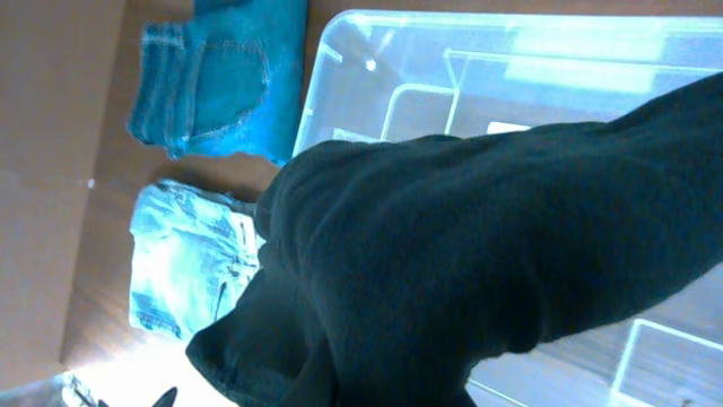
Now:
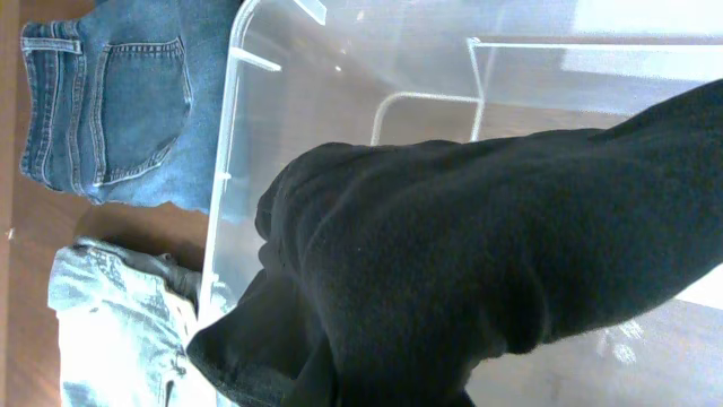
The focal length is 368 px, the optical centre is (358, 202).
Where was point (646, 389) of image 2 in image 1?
hidden
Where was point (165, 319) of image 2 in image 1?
[226, 237]
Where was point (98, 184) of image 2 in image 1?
[186, 138]
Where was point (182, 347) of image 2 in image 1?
[237, 256]
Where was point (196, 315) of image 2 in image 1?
[254, 228]
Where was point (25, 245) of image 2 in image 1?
[103, 192]
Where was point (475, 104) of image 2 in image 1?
[452, 95]
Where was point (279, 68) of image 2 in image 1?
[341, 61]
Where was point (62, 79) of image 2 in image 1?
[168, 64]
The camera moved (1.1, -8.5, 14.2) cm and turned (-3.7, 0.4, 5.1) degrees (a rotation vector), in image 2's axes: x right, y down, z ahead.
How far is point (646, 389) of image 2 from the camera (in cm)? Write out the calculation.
In image 1: hidden, so can't triangulate
Estimated depth ≈ 21.1 cm
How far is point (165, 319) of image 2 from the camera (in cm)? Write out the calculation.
In image 1: (226, 237)
Lens distortion: small
Corrected for the turn = (226, 237) rotated by (3.7, -0.4, -5.1) degrees = (226, 225)
Shift in y = 225 - 319 = -94 px
Pixels from centre = 225 - 202 = 23 px
Depth = (focal length × move down - pixels from centre × move ahead) / shift = (368 × (-8.5) - 23 × 14.2) / (-94) = (-3128 - 326.6) / (-94) = -3454.6 / (-94) = 36.8 cm
